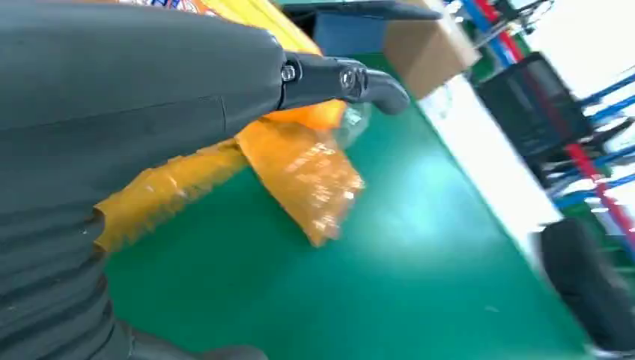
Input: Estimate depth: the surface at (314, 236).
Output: 11.8 in
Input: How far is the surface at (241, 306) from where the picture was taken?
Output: 9.1 in
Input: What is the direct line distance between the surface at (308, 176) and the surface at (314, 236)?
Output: 2.5 in
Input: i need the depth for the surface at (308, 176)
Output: 12.9 in
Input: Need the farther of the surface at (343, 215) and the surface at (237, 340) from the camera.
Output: the surface at (343, 215)
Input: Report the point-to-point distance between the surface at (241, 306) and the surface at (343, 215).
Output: 5.8 in
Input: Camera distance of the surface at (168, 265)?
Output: 8.4 in
